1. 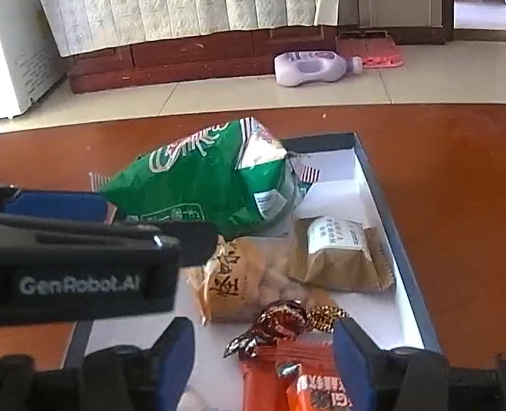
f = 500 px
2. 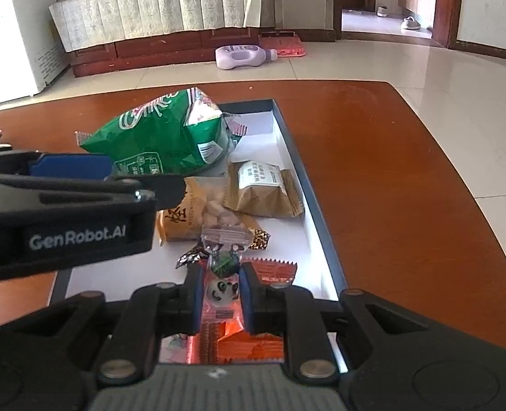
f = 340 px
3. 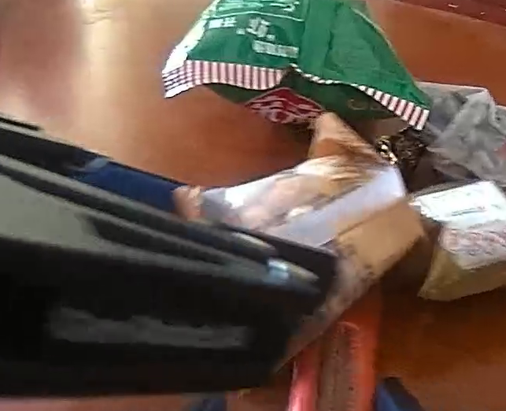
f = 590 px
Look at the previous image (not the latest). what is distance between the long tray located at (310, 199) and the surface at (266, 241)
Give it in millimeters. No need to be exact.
Around 42 millimeters.

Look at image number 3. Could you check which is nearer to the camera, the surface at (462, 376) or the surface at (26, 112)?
The surface at (462, 376).

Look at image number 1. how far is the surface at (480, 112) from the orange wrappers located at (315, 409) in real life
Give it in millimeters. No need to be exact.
Around 392 millimeters.

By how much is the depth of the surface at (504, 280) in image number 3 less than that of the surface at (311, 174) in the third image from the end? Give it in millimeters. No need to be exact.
189 millimeters.

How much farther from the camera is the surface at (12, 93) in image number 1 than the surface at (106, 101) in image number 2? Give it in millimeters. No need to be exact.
1378 millimeters.

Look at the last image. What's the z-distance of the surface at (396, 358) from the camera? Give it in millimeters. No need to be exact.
Around 176 millimeters.

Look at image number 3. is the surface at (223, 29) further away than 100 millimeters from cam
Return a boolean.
True

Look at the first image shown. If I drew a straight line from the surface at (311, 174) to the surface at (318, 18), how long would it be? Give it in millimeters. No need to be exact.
Around 1543 millimeters.

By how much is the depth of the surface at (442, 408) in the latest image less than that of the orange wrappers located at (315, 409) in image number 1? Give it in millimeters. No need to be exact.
25 millimeters.

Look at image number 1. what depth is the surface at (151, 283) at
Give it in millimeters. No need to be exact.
Around 135 millimeters.

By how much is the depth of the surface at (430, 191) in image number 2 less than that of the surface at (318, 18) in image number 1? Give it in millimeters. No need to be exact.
1455 millimeters.

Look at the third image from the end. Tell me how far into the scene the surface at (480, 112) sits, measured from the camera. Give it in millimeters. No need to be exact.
Around 466 millimeters.

